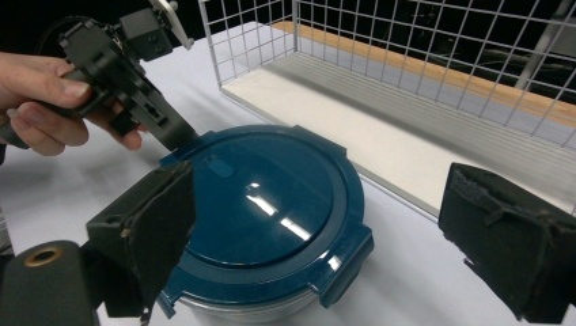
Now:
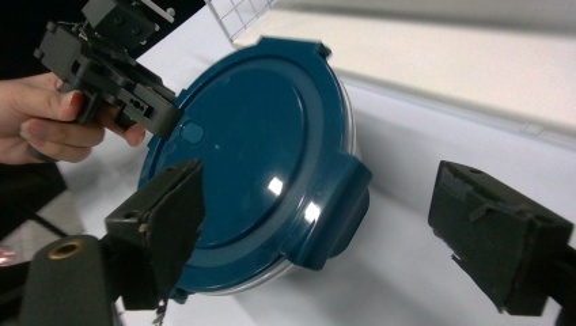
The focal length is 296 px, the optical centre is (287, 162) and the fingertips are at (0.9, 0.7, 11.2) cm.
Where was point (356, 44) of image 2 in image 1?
[333, 123]
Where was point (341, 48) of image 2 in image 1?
[321, 123]
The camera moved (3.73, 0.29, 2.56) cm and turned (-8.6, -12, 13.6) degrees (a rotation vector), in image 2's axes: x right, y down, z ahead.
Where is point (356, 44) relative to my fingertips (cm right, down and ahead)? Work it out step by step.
Same point in image 1: (333, 123)
Lens distortion: small
Corrected for the turn = (333, 123) rotated by (8.6, 12, -13.6) degrees = (385, 55)
Parallax in x = 385 - 356 = 29 px
Pixels from centre = 385 - 287 = 98 px
Depth = (focal length × move right - pixels from centre × move ahead) / parallax = (296 × 3.73 - 98 × 2.56) / 29 = (1104.08 - 250.88) / 29 = 853.2 / 29 = 29.4 cm
Right of the camera = (x - centre x) × depth / focal length = (356 - 287) × 29.4 / 296 = 6.9 cm
Down from the camera = (y - centre y) × depth / focal length = (44 - 162) × 29.4 / 296 = -11.7 cm
From the fingertips = (right, down, depth) - fingertips = (6.9, -11.7, 29.4) - (0.9, 0.7, 11.2) = (6.0, -12.4, 18.2) cm
If I closed now, would that point be between the fingertips? no
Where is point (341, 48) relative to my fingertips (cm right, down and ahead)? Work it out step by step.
Same point in image 1: (321, 123)
Lens distortion: small
Corrected for the turn = (321, 123) rotated by (8.6, 12, -13.6) degrees = (371, 59)
Parallax in x = 371 - 341 = 30 px
Pixels from centre = 371 - 287 = 84 px
Depth = (focal length × move right - pixels from centre × move ahead) / parallax = (296 × 3.73 - 84 × 2.56) / 30 = (1104.08 - 215.04) / 30 = 889.04 / 30 = 29.6 cm
Right of the camera = (x - centre x) × depth / focal length = (341 - 287) × 29.6 / 296 = 5.4 cm
Down from the camera = (y - centre y) × depth / focal length = (48 - 162) × 29.6 / 296 = -11.4 cm
From the fingertips = (right, down, depth) - fingertips = (5.4, -11.4, 29.6) - (0.9, 0.7, 11.2) = (4.5, -12.1, 18.4) cm
If I closed now, would that point be between the fingertips? no
